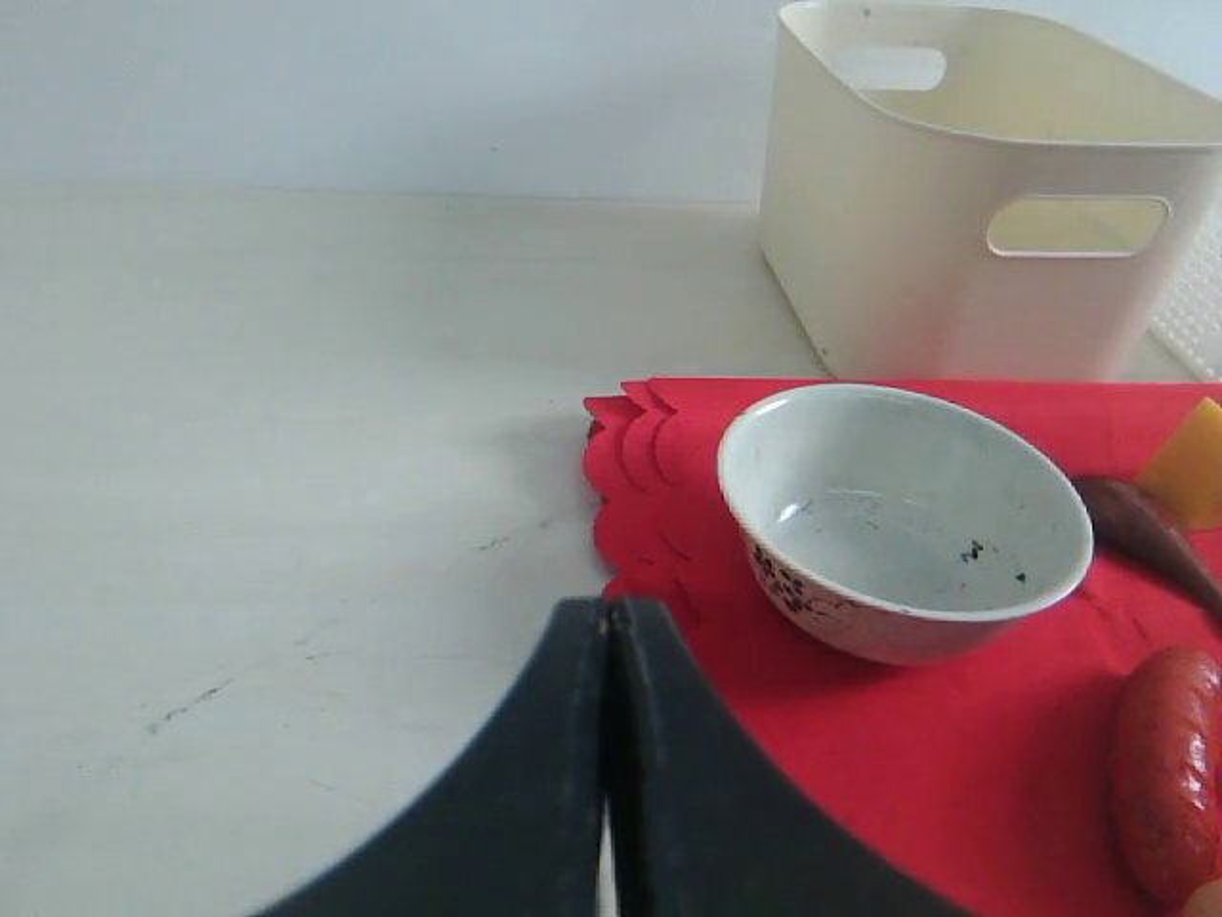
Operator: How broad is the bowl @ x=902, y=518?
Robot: 4.4in.
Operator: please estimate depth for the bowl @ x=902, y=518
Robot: 14.6in.
